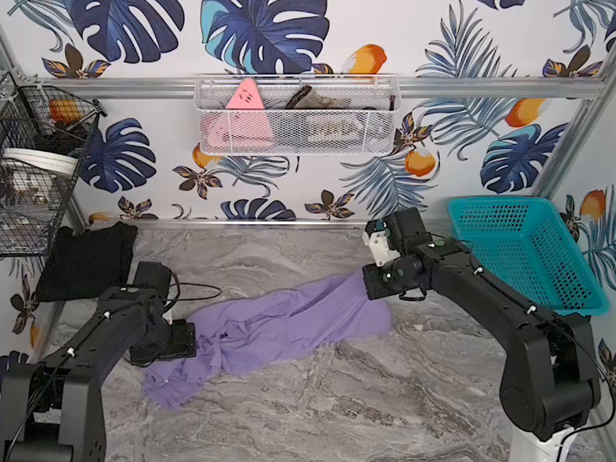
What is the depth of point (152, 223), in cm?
128.5
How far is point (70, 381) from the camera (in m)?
0.479
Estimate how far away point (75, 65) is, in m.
0.937
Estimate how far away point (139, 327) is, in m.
0.645
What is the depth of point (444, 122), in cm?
104.4
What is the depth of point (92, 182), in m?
1.185
